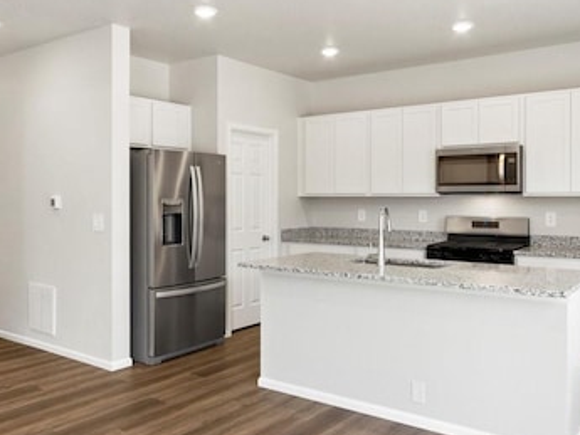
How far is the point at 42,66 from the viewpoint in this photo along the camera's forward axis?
498 centimetres

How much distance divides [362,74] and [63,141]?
324 centimetres

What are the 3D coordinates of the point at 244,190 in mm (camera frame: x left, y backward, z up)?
(456, -5832, 273)

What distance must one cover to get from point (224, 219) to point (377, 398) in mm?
2279

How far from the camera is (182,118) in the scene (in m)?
5.56

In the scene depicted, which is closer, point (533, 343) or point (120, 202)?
point (533, 343)

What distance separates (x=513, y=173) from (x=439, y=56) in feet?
4.49

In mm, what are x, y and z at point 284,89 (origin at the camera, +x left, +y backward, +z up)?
(59, -6340, 1394)

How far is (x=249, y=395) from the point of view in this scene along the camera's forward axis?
13.1ft

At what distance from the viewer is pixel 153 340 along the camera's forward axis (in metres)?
4.66

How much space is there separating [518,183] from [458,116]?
33.3 inches

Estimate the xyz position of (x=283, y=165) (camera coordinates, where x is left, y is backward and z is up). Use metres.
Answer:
(0.08, -6.28, 0.56)

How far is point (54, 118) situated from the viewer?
4885 millimetres

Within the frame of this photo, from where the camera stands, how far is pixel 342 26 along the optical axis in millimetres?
4552

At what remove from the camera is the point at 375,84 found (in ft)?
20.8

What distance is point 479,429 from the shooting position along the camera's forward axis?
10.8ft

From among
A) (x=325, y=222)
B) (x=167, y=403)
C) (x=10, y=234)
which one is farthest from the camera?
(x=325, y=222)

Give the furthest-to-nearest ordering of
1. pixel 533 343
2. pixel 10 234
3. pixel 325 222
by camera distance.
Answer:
pixel 325 222
pixel 10 234
pixel 533 343

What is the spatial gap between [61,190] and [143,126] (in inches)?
35.4

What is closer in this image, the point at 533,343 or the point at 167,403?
the point at 533,343

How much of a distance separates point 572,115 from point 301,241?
9.38 ft

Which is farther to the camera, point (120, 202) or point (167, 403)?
point (120, 202)

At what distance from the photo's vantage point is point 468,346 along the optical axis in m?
3.31
